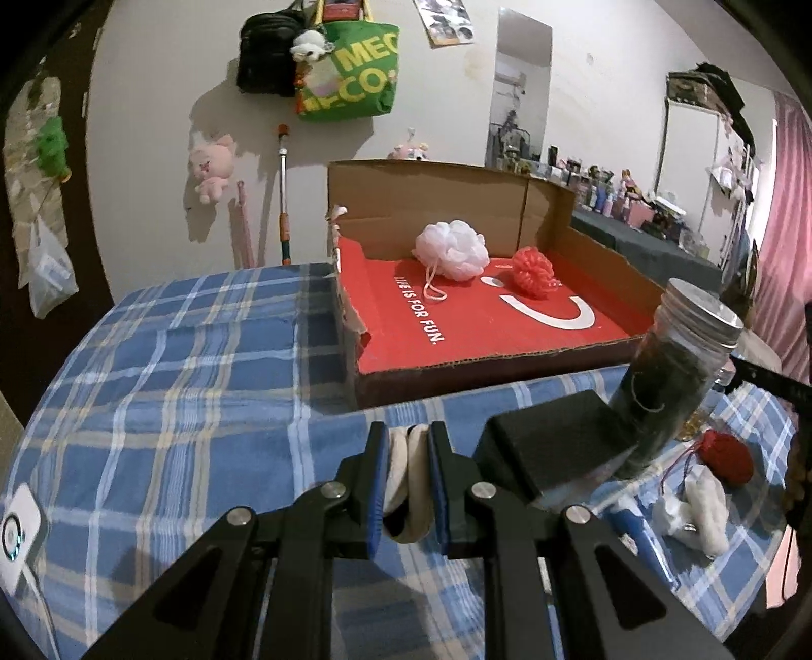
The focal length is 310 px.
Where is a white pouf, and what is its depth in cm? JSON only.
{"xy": [452, 249], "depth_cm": 32.9}
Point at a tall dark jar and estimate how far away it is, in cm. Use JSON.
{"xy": [670, 386], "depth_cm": 12.5}
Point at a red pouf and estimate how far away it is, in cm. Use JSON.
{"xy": [533, 272], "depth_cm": 34.5}
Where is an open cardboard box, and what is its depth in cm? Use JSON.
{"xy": [482, 325], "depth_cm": 29.2}
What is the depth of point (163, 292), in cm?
32.6
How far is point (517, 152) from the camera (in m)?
1.110
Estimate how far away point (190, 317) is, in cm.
27.8
